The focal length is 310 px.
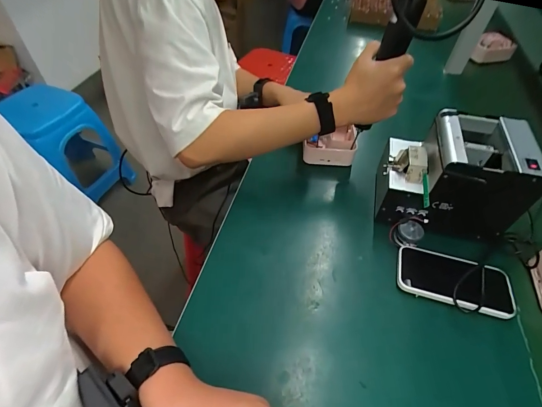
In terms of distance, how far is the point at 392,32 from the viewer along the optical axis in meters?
0.413

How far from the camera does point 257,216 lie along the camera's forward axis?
0.548m

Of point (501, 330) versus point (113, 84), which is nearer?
point (501, 330)

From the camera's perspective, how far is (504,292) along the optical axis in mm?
420

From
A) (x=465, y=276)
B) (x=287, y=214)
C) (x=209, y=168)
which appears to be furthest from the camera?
(x=209, y=168)

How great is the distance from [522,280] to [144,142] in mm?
669

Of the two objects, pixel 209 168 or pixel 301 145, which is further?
pixel 209 168

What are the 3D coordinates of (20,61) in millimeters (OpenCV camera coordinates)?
(-1278, -724, 1579)

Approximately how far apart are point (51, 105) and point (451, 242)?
164.2cm

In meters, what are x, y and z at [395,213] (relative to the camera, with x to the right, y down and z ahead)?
(0.194, 0.016, 0.482)

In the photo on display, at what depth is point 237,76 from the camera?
882 mm

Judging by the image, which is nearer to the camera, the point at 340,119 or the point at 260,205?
the point at 340,119

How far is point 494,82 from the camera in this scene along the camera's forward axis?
0.904m

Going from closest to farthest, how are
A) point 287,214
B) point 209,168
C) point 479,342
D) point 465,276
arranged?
1. point 479,342
2. point 465,276
3. point 287,214
4. point 209,168

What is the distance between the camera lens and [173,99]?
456mm

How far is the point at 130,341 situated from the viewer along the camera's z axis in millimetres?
345

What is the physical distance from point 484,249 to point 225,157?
1.398 feet

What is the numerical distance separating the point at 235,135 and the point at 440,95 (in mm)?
640

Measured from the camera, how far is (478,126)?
1.528 ft

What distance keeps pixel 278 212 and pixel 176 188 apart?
297 mm

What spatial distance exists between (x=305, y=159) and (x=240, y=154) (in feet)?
0.506

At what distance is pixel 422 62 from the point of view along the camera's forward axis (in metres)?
0.714

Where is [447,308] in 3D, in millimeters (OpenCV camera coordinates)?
(237, 141, 413)
